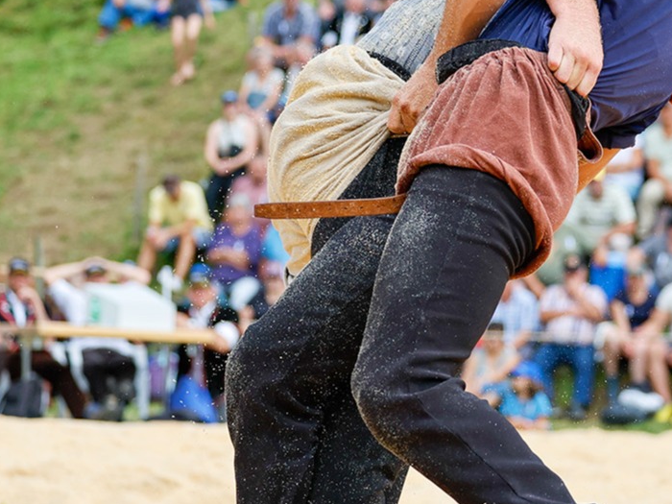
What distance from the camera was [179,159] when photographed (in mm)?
17195

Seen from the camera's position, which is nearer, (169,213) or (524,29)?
(524,29)

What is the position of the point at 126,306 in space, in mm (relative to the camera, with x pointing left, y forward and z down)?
(1528, 13020, 400)

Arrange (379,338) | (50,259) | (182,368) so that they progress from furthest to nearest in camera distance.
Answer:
(50,259) > (182,368) > (379,338)

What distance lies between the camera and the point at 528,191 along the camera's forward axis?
3328mm

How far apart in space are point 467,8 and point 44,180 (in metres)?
14.5

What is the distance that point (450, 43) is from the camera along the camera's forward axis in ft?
11.7

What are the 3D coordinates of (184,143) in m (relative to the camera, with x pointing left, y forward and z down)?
(1.48, 17.46, -1.07)

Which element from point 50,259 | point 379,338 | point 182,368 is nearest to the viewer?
point 379,338

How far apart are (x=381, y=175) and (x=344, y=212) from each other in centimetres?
16

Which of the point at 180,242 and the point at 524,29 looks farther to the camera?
the point at 180,242

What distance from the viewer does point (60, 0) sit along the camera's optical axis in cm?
2076

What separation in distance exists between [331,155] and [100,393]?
925cm

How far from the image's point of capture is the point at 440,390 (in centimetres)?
327

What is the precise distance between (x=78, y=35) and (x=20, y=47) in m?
0.67

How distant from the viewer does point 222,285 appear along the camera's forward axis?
13327 millimetres

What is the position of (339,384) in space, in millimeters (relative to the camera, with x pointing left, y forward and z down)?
(-8, 3687, 278)

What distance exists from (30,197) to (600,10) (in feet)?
47.0

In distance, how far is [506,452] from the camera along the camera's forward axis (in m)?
3.29

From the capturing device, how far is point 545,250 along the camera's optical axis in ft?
11.5

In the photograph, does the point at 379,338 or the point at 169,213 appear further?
the point at 169,213

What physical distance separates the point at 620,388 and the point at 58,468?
6026mm

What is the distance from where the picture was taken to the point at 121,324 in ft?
42.6
